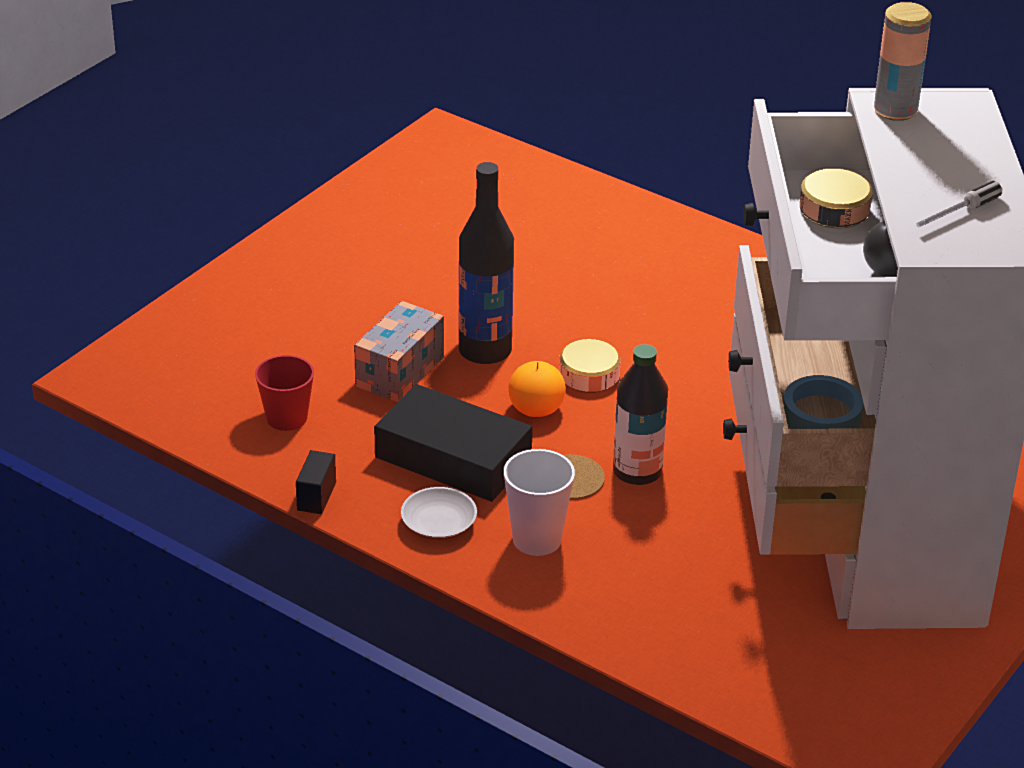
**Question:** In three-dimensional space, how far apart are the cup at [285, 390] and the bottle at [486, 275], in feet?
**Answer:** About 1.1 feet

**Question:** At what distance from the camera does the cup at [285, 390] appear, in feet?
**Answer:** About 10.2 feet

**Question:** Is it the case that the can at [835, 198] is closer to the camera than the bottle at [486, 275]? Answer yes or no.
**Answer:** Yes

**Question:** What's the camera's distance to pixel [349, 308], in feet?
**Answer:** About 11.1 feet

